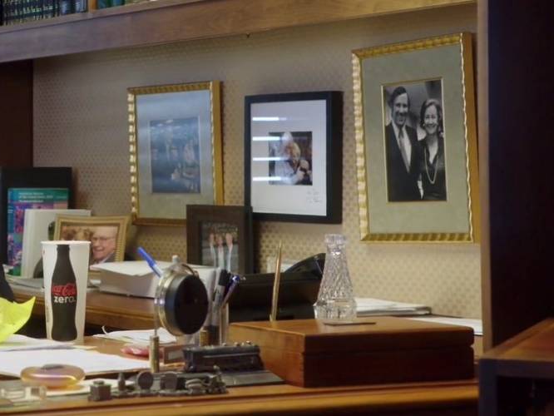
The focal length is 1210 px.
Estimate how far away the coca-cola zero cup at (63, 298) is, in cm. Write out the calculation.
Opposite edges: (65, 240), (65, 341)
Actual size ~ 17.8 cm
Size in the image = 341 - 240 = 101 px
Depth = focal length * actual size / size in the image = 1210 * 17.8 / 101 = 213.2 cm
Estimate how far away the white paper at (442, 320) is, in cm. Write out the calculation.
Opposite edges: (411, 319), (482, 324)
Actual size ~ 14.5 cm
Size in the image = sqrt((482 - 411)**2 + (324 - 319)**2) = 71 px
Depth = focal length * actual size / size in the image = 1210 * 14.5 / 71 = 247.1 cm
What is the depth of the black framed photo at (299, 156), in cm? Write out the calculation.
Opposite edges: (293, 93), (293, 221)
Actual size ~ 32.3 cm
Size in the image = 221 - 93 = 128 px
Depth = focal length * actual size / size in the image = 1210 * 32.3 / 128 = 305.3 cm
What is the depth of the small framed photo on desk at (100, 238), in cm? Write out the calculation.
Opposite edges: (52, 237), (128, 237)
Actual size ~ 21.9 cm
Size in the image = 128 - 52 = 76 px
Depth = focal length * actual size / size in the image = 1210 * 21.9 / 76 = 348.7 cm
